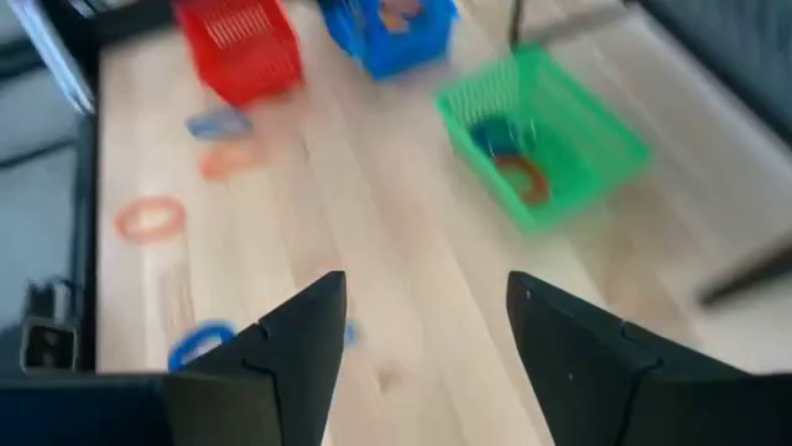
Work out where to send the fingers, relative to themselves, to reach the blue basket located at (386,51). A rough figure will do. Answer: Left 20 millimeters, then up 74 millimeters, then forward 355 millimeters
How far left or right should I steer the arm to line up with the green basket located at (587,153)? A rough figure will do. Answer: Right 163 millimeters
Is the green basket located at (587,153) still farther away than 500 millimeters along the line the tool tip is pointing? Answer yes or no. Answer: No
